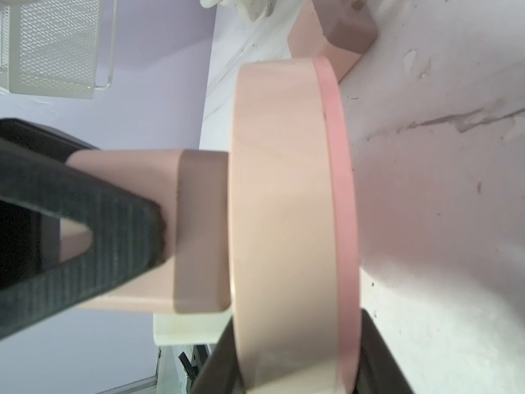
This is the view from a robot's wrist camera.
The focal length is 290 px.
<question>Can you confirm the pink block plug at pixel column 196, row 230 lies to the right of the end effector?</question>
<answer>No.</answer>
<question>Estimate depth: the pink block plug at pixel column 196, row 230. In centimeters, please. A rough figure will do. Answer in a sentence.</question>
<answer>The pink block plug at pixel column 196, row 230 lies at roughly 8 cm from the camera.</answer>
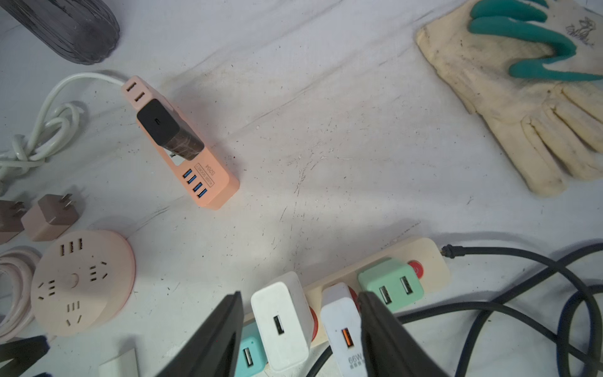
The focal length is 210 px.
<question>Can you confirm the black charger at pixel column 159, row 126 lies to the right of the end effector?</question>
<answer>No.</answer>
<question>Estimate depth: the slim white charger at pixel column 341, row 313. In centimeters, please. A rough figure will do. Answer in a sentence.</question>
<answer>The slim white charger at pixel column 341, row 313 lies at roughly 17 cm from the camera.</answer>
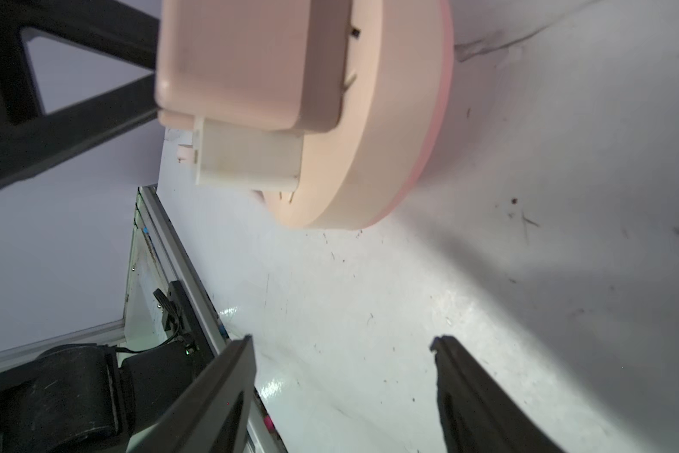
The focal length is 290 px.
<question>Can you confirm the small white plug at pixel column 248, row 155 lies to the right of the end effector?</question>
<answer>No.</answer>
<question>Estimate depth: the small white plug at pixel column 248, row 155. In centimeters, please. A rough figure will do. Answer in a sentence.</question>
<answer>The small white plug at pixel column 248, row 155 lies at roughly 10 cm from the camera.</answer>
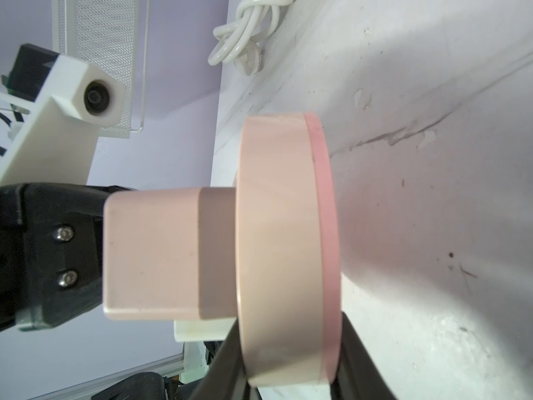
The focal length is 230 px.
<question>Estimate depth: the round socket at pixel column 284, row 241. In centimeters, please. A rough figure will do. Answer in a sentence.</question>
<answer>The round socket at pixel column 284, row 241 lies at roughly 7 cm from the camera.</answer>
